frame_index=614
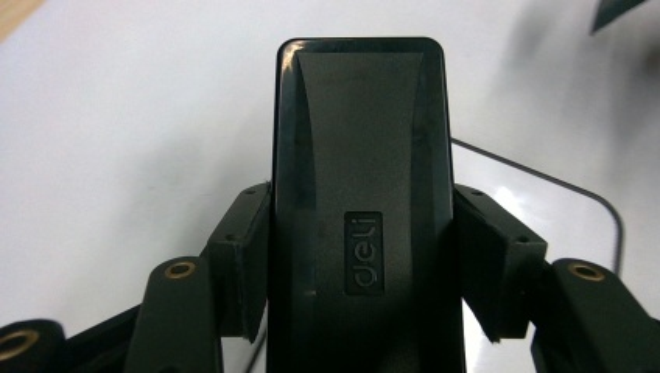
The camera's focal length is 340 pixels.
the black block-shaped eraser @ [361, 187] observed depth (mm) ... 81
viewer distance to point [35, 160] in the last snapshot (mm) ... 203
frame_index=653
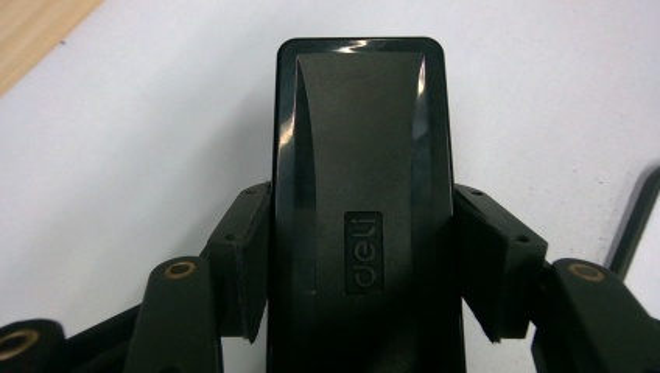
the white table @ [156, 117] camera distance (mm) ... 148
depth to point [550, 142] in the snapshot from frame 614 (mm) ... 216
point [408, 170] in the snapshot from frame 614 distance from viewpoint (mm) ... 82
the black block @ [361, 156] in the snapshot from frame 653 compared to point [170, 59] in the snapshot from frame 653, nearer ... black block @ [361, 156] in the snapshot from frame 653
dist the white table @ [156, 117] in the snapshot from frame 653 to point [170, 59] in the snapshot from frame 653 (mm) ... 29
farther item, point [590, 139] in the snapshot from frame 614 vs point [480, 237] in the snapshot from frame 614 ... point [590, 139] in the snapshot from frame 614
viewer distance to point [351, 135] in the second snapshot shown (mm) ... 84
